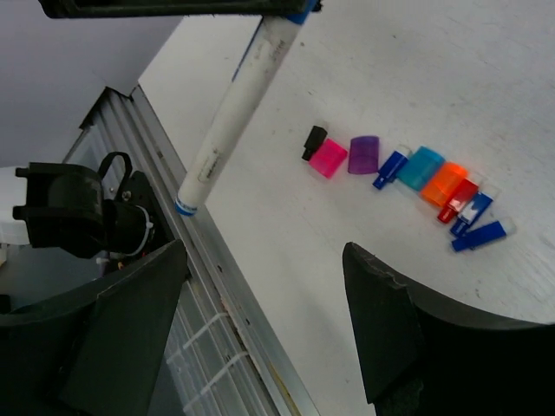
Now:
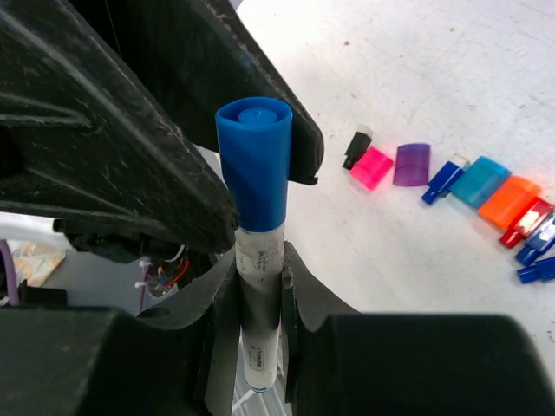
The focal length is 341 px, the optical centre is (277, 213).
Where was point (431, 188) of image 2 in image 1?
[380, 175]
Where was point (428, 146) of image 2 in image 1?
[377, 138]
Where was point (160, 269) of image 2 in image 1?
[120, 264]
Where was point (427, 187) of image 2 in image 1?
[377, 174]
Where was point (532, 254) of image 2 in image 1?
[462, 227]
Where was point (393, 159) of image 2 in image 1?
[347, 150]
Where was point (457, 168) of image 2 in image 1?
[402, 157]
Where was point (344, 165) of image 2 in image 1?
[303, 157]
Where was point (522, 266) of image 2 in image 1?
[455, 238]
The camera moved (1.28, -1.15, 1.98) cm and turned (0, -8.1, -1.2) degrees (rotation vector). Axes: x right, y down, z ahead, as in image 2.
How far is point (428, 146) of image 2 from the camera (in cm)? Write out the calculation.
Same point in image 1: (377, 138)
Lens distortion: small
Without the rotation = (377, 138) rotated by (0, 8.1, 1.2) degrees = (434, 137)
Shift in y = 137 - 146 = -9 px, too small to triangulate
Depth ~ 25.8 cm
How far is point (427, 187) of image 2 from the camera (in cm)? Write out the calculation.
Same point in image 1: (377, 174)
Lens distortion: small
Without the rotation = (377, 174) rotated by (0, 8.1, 1.2) degrees = (433, 175)
Shift in y = 175 - 187 = -12 px
Pixels from centre = 175 - 213 = -38 px
Depth = (focal length * move down - pixels from centre * move ahead) / shift = (341 * (-1.15) - (-38) * 1.98) / (-12) = (-392.15 - (-75.24)) / (-12) = -316.91 / (-12) = 26.4 cm
